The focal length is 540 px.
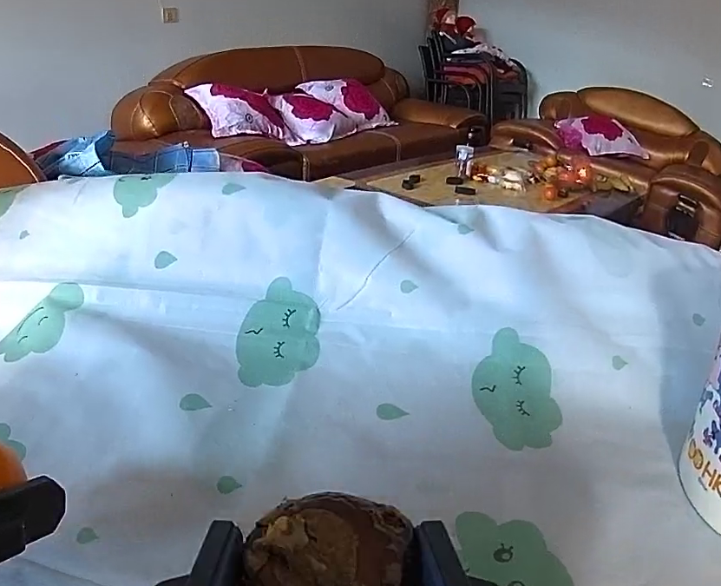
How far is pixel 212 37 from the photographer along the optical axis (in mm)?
2725

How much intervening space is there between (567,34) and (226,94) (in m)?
2.733

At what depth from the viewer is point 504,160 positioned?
210.8cm

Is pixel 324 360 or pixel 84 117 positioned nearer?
pixel 324 360

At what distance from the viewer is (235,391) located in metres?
0.233

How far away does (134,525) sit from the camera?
0.163 meters

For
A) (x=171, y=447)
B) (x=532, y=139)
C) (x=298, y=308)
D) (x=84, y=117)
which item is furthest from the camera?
(x=532, y=139)

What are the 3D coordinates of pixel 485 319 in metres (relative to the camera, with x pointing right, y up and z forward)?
(0.063, -0.012, 0.263)

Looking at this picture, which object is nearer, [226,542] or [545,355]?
[226,542]

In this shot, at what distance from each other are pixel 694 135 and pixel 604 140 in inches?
29.37

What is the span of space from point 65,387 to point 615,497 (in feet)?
0.842

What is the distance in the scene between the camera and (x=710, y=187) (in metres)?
2.587

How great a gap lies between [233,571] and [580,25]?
4.352 metres

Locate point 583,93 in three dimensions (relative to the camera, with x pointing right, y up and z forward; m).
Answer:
(1.559, 1.464, 3.356)

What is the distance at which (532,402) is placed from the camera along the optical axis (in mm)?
241

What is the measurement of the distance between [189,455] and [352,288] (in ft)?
0.406

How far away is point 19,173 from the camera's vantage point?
1.063m

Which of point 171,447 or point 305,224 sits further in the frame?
point 305,224

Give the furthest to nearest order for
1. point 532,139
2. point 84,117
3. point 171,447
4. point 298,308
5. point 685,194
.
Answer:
point 532,139, point 685,194, point 84,117, point 298,308, point 171,447

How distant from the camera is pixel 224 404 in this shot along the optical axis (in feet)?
0.732

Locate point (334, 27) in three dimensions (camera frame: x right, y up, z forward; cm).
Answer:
(-14.6, 186.3, 337.9)

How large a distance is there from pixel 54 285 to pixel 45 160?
124.8cm

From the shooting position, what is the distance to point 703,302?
0.256 m
